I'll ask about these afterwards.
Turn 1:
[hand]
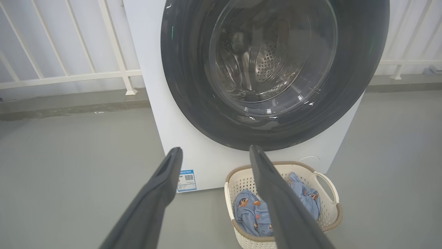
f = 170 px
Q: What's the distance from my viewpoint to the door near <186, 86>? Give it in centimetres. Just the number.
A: 37.8
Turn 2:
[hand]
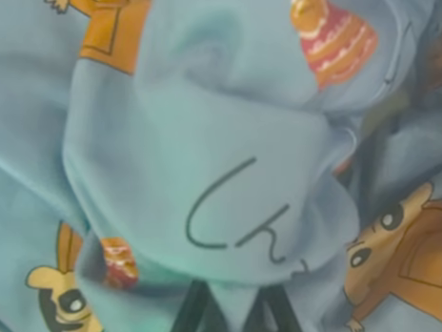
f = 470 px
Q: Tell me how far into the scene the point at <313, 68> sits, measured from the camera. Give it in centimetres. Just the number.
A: 7.9
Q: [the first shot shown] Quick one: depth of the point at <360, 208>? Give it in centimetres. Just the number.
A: 54.8
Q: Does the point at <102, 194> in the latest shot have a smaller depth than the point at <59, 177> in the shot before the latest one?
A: yes
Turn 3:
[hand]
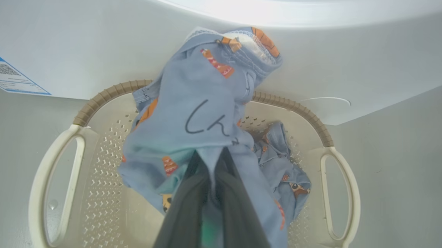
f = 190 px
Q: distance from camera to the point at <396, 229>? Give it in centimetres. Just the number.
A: 36.9
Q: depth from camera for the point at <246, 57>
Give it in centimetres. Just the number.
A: 12.5
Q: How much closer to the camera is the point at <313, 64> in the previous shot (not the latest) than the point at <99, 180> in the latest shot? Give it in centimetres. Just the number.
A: 13.4
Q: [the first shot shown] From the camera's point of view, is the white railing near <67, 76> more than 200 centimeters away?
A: no
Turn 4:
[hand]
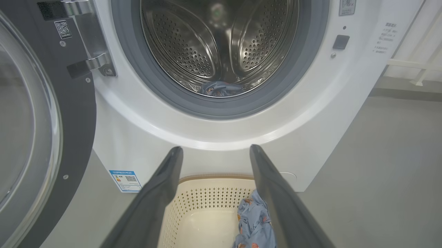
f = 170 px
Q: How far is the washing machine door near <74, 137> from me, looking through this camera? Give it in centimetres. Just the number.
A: 24.2
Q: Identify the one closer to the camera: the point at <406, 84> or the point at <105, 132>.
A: point at <105, 132>
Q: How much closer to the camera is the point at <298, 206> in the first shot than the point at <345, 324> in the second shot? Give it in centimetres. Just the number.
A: 6.9
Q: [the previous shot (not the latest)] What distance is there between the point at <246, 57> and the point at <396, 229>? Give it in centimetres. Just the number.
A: 47.9
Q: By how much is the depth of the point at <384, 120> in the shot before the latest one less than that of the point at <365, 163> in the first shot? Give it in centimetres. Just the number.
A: 27.4
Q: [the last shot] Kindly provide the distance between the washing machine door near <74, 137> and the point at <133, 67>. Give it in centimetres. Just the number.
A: 14.0
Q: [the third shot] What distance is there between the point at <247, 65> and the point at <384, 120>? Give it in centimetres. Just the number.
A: 48.5
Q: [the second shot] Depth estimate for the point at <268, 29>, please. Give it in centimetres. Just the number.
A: 7.7
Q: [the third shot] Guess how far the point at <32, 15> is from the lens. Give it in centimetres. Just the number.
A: 12.8
